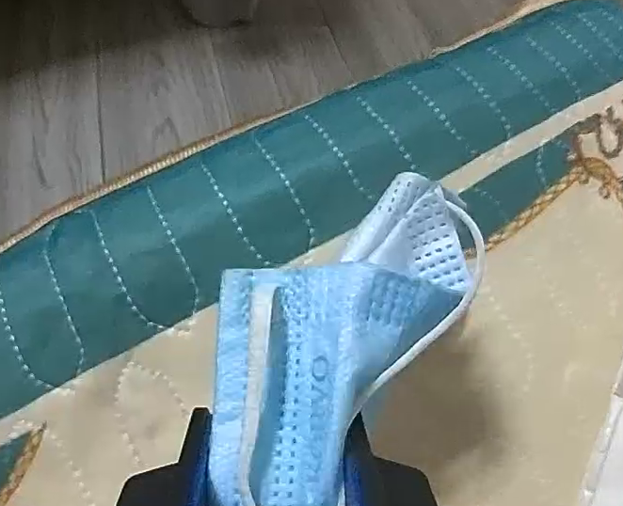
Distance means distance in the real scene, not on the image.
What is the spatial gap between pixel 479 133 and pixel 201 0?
456 mm

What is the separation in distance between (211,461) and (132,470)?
6.2 cm

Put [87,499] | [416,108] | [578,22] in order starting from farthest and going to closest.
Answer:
1. [578,22]
2. [416,108]
3. [87,499]

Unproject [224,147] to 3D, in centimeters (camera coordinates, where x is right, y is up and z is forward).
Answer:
(-2.8, 3.5, 18.7)

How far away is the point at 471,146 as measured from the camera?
18.5 centimetres

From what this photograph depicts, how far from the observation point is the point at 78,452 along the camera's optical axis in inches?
5.75

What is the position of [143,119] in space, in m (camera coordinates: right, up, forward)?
(-0.153, 0.124, 0.507)

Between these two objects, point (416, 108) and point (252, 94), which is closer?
point (416, 108)

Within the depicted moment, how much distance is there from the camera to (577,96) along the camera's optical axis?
197 millimetres

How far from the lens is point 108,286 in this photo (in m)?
0.161

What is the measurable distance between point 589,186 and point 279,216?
108 mm

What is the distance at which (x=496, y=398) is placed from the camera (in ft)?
0.519

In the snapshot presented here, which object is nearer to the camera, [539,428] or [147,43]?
[539,428]

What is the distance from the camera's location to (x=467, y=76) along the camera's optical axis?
19.6 cm

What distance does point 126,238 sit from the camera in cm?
16.7

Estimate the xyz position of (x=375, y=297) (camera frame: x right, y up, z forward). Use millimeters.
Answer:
(12, -8, 105)

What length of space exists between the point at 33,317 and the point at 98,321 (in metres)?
0.021

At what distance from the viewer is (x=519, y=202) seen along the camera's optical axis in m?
0.181

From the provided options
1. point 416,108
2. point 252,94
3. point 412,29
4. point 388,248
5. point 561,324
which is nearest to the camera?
point 388,248

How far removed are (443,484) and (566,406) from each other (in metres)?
0.044

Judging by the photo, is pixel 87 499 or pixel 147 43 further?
pixel 147 43

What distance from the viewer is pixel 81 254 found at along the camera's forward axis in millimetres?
165

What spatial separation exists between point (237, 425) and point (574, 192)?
14.3cm
